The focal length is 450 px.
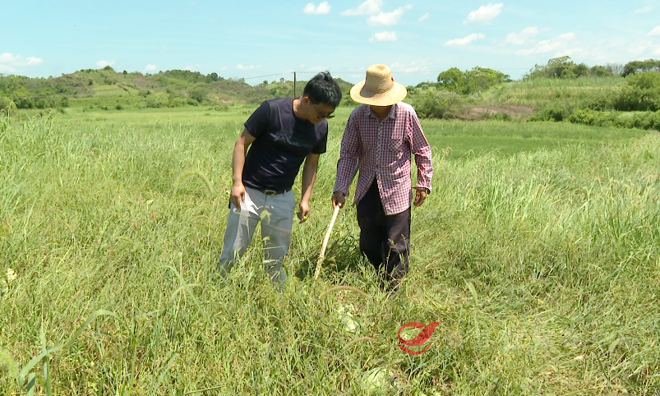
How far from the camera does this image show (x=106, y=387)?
1751mm

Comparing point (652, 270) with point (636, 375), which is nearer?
point (636, 375)

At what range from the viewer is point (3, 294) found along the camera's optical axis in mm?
2176

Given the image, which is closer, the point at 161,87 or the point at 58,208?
the point at 58,208

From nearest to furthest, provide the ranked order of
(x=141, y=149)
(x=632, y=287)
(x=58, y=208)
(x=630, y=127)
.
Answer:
(x=632, y=287) → (x=58, y=208) → (x=141, y=149) → (x=630, y=127)

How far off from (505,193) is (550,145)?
38.5ft

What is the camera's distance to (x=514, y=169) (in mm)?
6652

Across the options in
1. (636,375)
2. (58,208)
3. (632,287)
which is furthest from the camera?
(58,208)

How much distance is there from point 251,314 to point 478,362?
110 cm

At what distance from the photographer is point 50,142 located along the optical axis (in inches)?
214

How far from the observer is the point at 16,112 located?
596 cm

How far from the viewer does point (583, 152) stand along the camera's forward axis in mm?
9750

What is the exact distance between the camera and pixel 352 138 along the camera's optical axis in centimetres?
300

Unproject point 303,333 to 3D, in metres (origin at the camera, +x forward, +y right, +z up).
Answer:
(2.13, -0.13, -0.65)

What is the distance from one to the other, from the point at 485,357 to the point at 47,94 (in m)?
34.2

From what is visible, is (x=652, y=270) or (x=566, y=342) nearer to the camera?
(x=566, y=342)

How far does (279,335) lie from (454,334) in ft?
2.84

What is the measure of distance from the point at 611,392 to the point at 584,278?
110 cm

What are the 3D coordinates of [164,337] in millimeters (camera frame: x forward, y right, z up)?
(1910, -707, -597)

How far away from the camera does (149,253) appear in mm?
2658

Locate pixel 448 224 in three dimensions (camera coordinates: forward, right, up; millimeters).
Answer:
(4156, 1103, -249)

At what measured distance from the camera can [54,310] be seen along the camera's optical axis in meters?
2.05

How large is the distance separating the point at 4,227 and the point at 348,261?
227 centimetres
